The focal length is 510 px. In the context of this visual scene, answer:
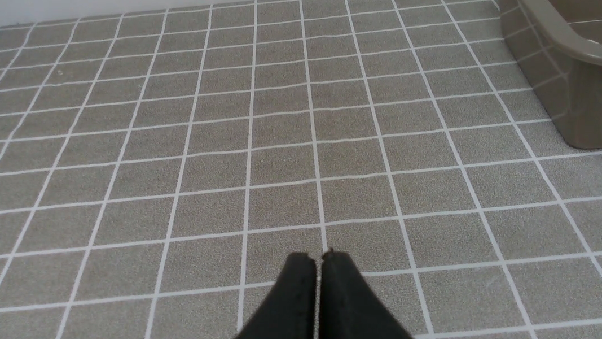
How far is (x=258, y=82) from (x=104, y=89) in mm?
129

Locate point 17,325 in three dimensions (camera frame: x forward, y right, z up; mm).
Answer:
(265, -145, -80)

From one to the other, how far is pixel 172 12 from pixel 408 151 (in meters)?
0.31

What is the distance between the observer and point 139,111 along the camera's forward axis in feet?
1.31

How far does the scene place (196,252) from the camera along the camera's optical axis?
0.957 feet

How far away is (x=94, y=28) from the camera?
507 mm

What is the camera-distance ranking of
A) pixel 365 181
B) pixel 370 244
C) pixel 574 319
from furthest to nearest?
pixel 365 181 → pixel 370 244 → pixel 574 319

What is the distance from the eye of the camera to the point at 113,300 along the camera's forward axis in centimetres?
27.3

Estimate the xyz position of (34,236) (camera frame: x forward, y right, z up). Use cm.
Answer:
(31.0, -16.0, -4.0)

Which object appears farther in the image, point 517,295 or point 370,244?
point 370,244

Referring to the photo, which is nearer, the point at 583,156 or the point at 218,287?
the point at 218,287

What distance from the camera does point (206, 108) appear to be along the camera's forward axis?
1.301ft

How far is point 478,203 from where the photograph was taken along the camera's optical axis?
1.000 ft

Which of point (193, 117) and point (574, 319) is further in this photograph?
point (193, 117)

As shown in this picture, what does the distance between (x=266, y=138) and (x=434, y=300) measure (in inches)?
6.50

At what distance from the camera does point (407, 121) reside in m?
0.37

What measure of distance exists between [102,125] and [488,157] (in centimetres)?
28.0

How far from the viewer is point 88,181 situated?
13.48 inches

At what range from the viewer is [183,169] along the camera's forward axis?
1.130 ft

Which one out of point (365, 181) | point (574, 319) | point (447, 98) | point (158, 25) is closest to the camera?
point (574, 319)

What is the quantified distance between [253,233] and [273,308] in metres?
0.21

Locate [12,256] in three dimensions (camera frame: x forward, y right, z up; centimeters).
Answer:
(29.9, -16.7, -5.0)

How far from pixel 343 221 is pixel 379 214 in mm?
22
